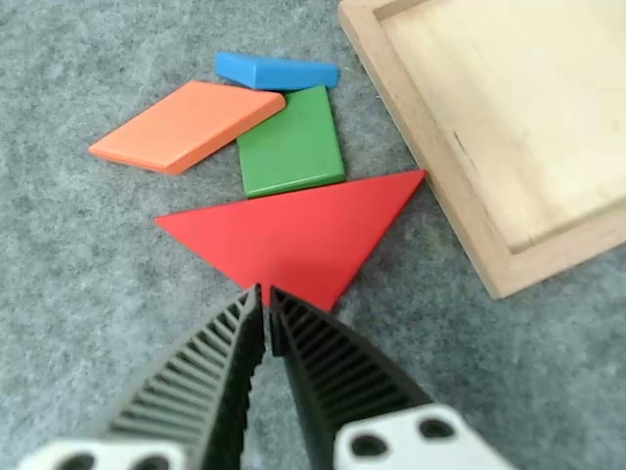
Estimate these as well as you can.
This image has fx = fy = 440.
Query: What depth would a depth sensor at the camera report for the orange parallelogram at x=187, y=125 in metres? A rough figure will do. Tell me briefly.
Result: Estimated at 0.16 meters.
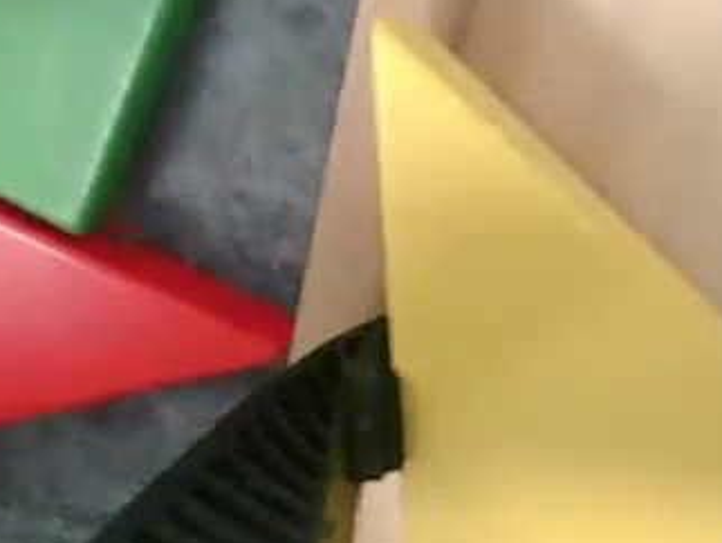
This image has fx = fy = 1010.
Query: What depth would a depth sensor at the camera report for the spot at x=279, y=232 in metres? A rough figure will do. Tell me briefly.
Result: Estimated at 0.13 meters.
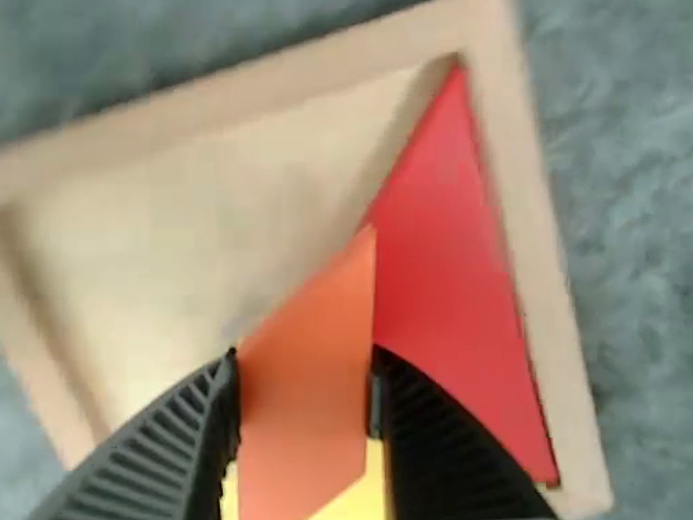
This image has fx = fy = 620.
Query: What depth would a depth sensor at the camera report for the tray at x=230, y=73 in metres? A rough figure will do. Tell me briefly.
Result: Estimated at 0.12 meters.
